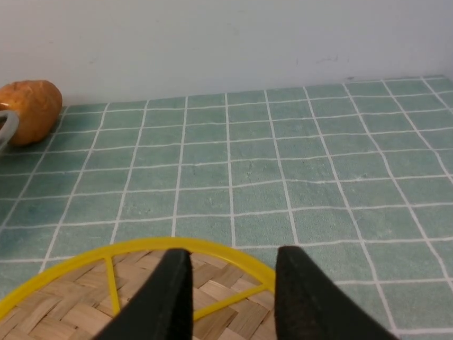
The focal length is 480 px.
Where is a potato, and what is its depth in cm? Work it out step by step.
Pixel: (25, 109)
Endpoints: (12, 82), (46, 136)
Size in pixels = sqrt((46 - 12)^2 + (136 - 82)^2) = 64 px
Physical size ≈ 5.8 cm
Distance from the camera = focal length * physical size / size in pixels = 480 * 5.8 / 64 = 43.5 cm
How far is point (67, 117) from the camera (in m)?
0.510
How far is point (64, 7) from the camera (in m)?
0.478
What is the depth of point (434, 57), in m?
0.508
